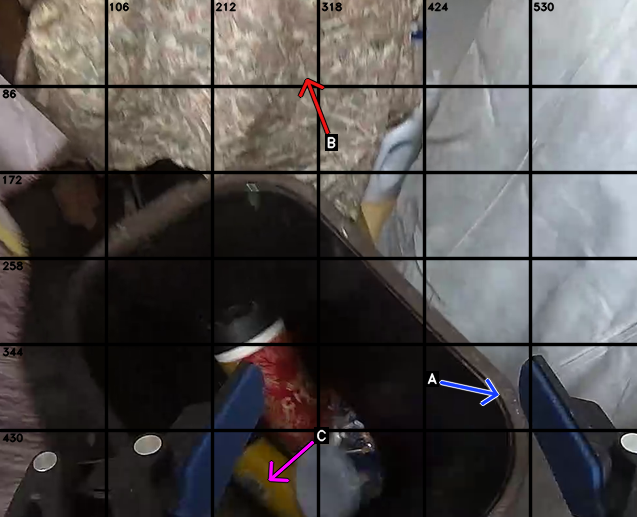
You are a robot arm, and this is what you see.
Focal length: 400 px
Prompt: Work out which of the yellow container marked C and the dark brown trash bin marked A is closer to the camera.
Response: the dark brown trash bin

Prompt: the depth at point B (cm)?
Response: 52.9 cm

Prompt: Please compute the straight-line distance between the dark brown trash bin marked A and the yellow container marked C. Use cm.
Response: 26.1 cm

